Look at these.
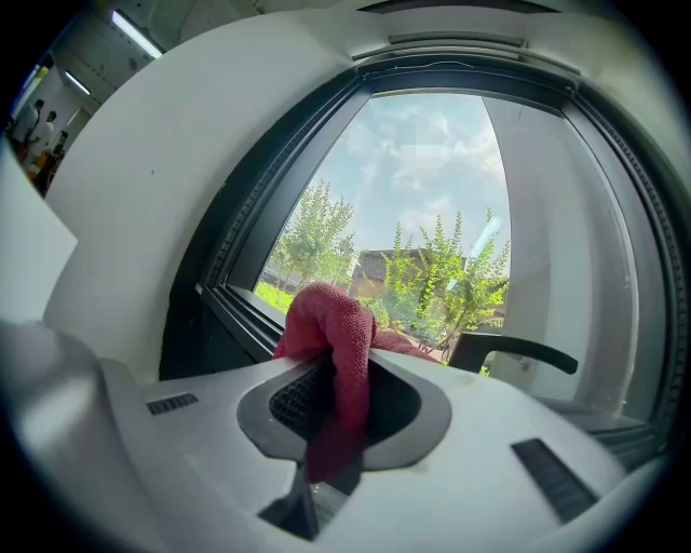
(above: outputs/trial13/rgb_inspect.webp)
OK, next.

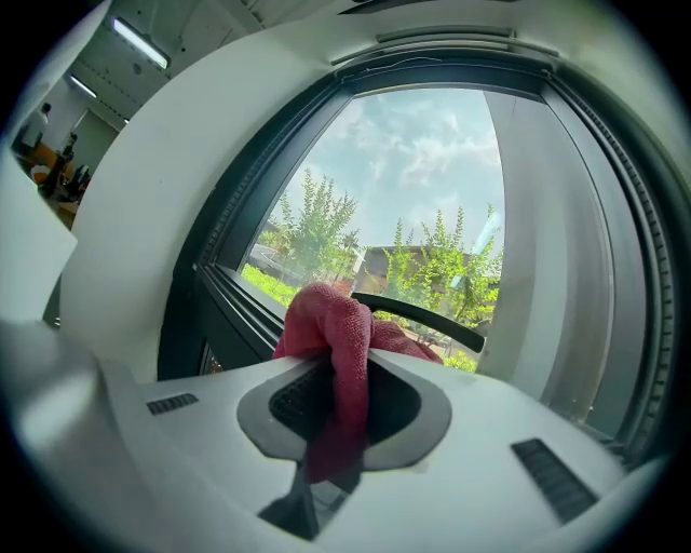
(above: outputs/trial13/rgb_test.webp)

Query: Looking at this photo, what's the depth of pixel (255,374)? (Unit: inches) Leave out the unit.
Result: 2.4
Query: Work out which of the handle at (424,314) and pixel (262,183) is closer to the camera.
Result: handle at (424,314)
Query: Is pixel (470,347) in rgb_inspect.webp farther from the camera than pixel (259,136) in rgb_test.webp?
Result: No
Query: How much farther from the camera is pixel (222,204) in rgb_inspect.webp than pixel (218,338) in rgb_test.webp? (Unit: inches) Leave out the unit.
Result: 1.7
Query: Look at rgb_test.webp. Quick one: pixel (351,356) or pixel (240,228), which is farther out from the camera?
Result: pixel (240,228)
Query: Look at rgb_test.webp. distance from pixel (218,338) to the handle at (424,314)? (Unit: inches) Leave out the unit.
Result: 9.8
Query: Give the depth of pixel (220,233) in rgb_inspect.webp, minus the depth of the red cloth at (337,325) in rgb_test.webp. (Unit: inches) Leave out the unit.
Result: 5.2
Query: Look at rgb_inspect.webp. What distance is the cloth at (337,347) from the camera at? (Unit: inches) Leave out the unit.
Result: 3.3
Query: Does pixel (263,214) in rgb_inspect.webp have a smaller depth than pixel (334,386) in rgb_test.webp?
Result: No
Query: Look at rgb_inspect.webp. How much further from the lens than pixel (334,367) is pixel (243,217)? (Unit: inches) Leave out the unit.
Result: 5.5
